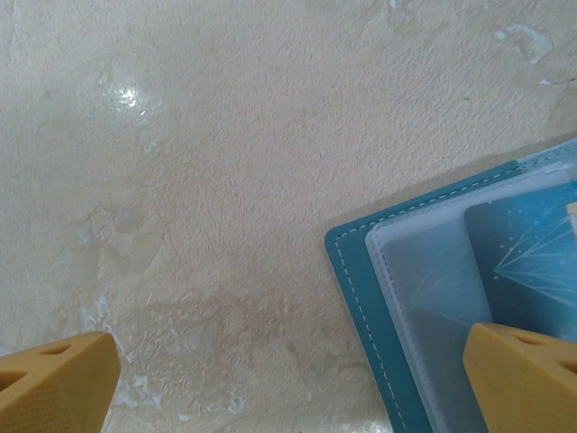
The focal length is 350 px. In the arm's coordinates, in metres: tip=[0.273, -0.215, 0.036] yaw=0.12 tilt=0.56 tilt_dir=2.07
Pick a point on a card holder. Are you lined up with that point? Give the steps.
Card holder: at (411, 286)
Spot straight below the gripper: (302, 323)
Offset right in the picture: about 0.034 m
Offset up in the picture: about 0.014 m
Picture right, in the arm's axes = (cos(yaw), sin(yaw)) = (cos(0.12), sin(0.12)) = (0.993, 0.120)
Picture up, in the arm's axes = (-sin(yaw), cos(yaw)) = (-0.120, 0.993)
Move = offset right * picture right + offset up * picture up = 0.034 * (0.993, 0.120) + 0.014 * (-0.120, 0.993) = (0.032, 0.018) m
New position = tip + move = (0.273, -0.215) + (0.032, 0.018) = (0.305, -0.197) m
Distance to move = sqrt(0.032^2 + 0.018^2) = 0.037 m
Lined up (within 0.02 m)? 0.037 >= 0.02, so no
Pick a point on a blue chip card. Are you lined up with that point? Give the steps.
Blue chip card: at (521, 234)
Spot straight below the gripper: (302, 323)
Offset right in the picture: about 0.062 m
Offset up in the picture: about 0.030 m
Picture right, in the arm's axes = (cos(yaw), sin(yaw)) = (cos(0.12), sin(0.12)) = (0.993, 0.120)
Picture up, in the arm's axes = (-sin(yaw), cos(yaw)) = (-0.120, 0.993)
Move = offset right * picture right + offset up * picture up = 0.062 * (0.993, 0.120) + 0.030 * (-0.120, 0.993) = (0.058, 0.037) m
New position = tip + move = (0.273, -0.215) + (0.058, 0.037) = (0.331, -0.178) m
Distance to move = sqrt(0.058^2 + 0.037^2) = 0.069 m
Lined up (within 0.02 m)? 0.069 >= 0.02, so no
